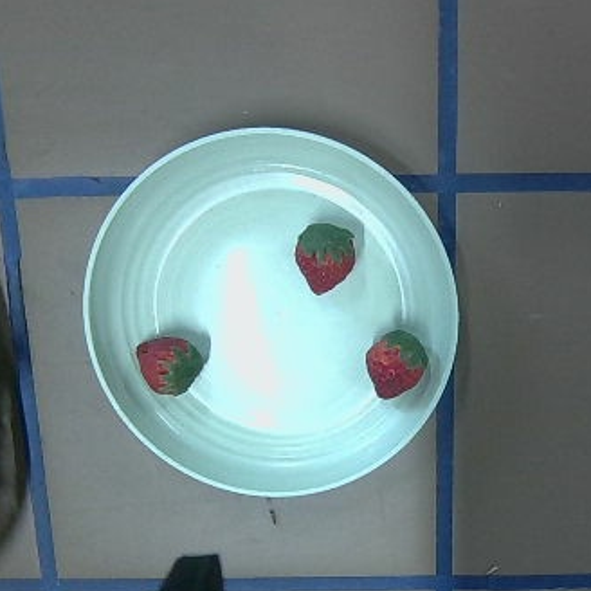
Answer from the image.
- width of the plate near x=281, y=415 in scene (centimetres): 19.8
